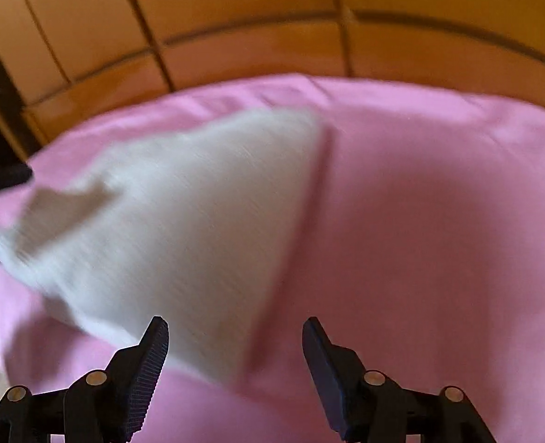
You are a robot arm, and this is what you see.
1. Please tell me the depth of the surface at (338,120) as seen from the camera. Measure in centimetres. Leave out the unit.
34.6
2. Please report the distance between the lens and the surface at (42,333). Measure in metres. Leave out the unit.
0.206
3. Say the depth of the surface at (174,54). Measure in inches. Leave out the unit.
19.4
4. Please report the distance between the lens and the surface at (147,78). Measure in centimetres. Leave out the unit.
55.9
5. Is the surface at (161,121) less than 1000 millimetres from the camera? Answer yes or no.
Yes
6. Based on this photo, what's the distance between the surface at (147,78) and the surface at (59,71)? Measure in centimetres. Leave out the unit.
34.2
